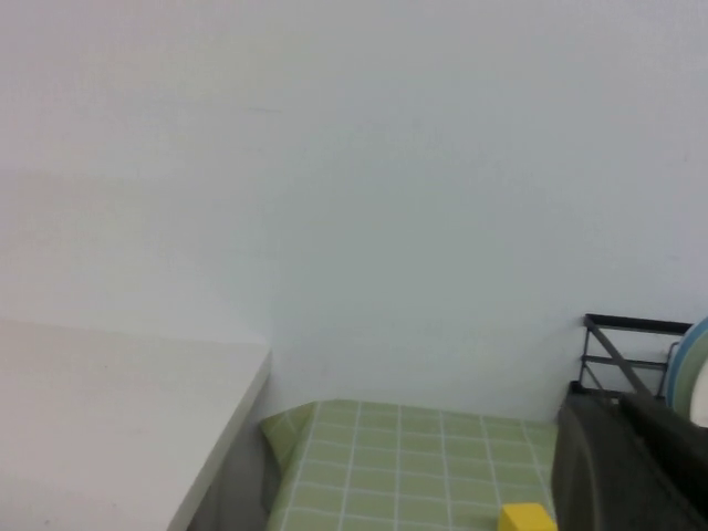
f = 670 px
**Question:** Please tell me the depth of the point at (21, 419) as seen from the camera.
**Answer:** 0.679 metres.

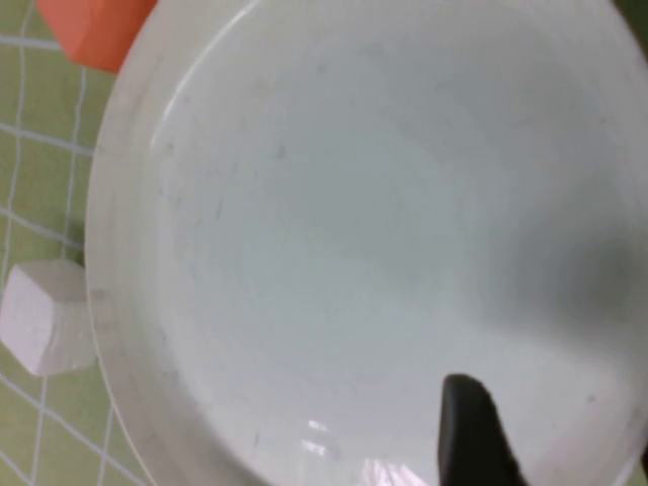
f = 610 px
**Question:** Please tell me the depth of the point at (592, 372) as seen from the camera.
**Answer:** 0.140 metres.

